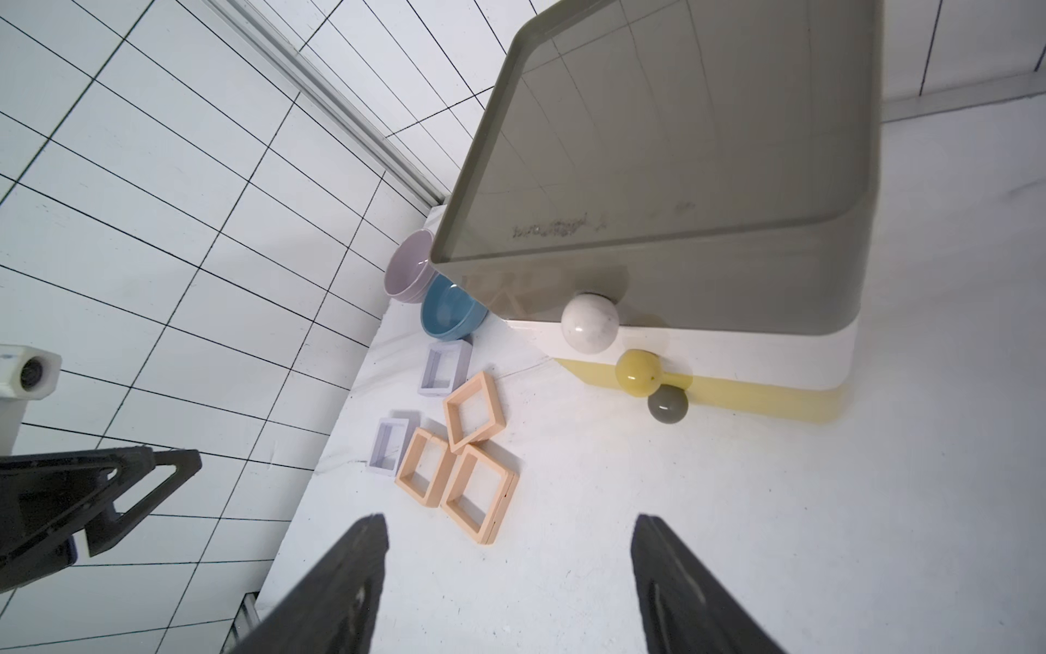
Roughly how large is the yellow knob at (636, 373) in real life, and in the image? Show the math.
True span ~ 2.8 cm
Edges: (615, 373), (662, 373)
Span in the image = 662 - 615 = 47 px
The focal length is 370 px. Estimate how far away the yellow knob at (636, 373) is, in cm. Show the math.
Distance = focal length * true span / span in the image = 370 * 2.8 / 47 = 22.0 cm
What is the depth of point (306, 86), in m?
0.557
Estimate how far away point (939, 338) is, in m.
0.234
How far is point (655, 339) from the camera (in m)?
0.210
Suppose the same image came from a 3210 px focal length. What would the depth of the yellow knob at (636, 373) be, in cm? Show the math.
Distance = focal length * true span / span in the image = 3210 * 2.8 / 47 = 191.2 cm
